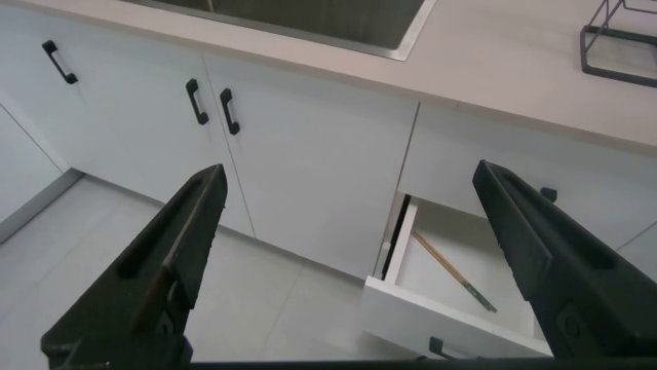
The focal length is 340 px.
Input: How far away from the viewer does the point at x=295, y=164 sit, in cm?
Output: Roughly 72.9 cm from the viewpoint.
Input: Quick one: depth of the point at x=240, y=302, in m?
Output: Depth: 1.064 m.
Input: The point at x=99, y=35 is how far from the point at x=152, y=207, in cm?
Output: Best guess: 72.4 cm.
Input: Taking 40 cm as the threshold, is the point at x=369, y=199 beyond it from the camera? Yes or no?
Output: Yes
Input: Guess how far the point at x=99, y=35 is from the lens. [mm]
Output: Around 670 mm.
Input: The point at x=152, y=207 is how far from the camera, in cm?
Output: Approximately 126.0 cm.
